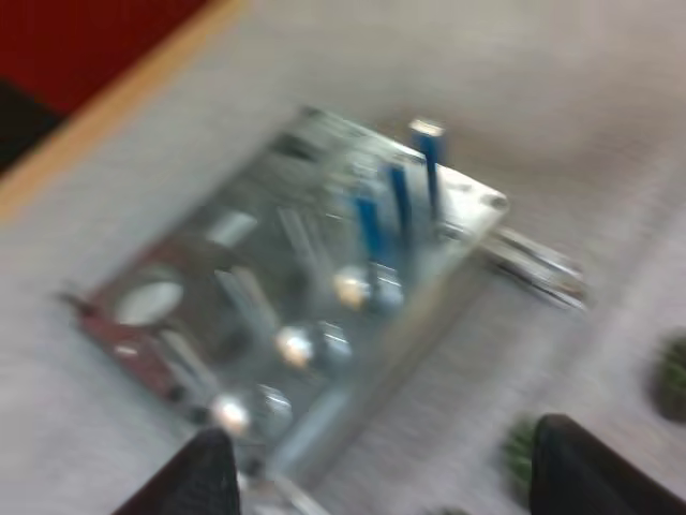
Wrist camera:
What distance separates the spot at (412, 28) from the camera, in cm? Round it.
roughly 59 centimetres

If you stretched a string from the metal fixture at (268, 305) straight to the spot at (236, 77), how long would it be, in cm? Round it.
roughly 29 centimetres

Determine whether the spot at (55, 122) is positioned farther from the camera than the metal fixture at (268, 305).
yep

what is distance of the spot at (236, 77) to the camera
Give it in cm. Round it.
roughly 59 centimetres

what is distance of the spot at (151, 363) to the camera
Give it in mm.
roughly 374 millimetres

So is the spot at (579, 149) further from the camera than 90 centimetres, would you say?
nope

